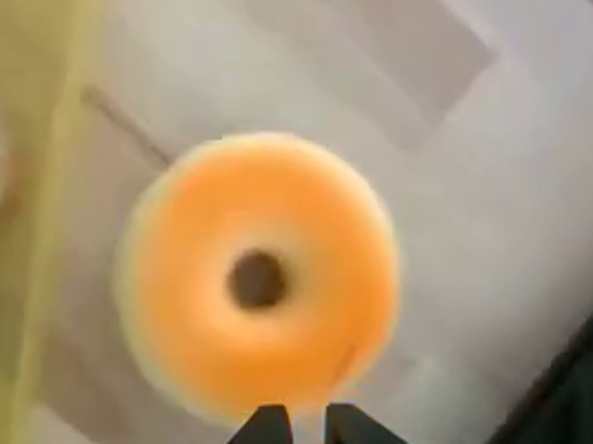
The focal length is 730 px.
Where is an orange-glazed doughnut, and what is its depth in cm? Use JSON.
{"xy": [260, 258], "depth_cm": 21.0}
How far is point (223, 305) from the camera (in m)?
0.204
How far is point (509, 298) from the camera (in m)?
0.241
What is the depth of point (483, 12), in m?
0.230
